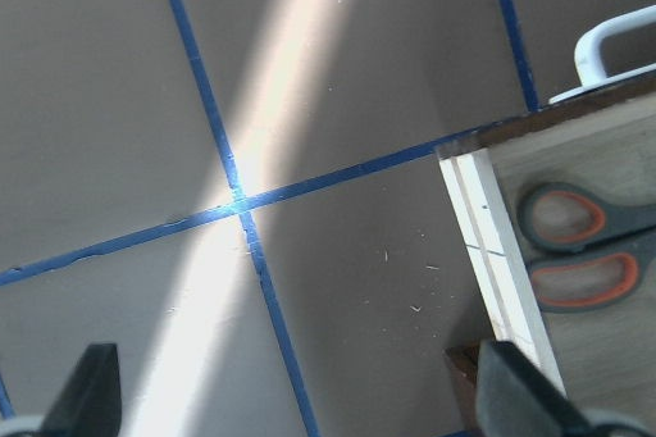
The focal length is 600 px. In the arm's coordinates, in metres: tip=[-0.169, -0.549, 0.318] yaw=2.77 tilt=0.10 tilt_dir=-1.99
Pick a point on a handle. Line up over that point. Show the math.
Handle: at (586, 55)
Where the gripper would land: (278, 210)
Offset right in the image ≈ 0.163 m
Offset up in the image ≈ 0.098 m
Image right, in the arm's axes = (cos(yaw), sin(yaw)) = (cos(2.77), sin(2.77)) = (-0.932, 0.363)
Image up, in the arm's axes = (-sin(yaw), cos(yaw)) = (-0.363, -0.932)
Move = offset right · image right + offset up · image up = 0.163 · (-0.932, 0.363) + 0.098 · (-0.363, -0.932) = (-0.187, -0.032) m
Target = tip + move = (-0.169, -0.549) + (-0.187, -0.032) = (-0.356, -0.581) m
Distance to move = √((-0.187)² + (-0.032)²) = 0.190 m
Lined up to begin with (within 0.02 m)? 0.190 ≥ 0.02, so no
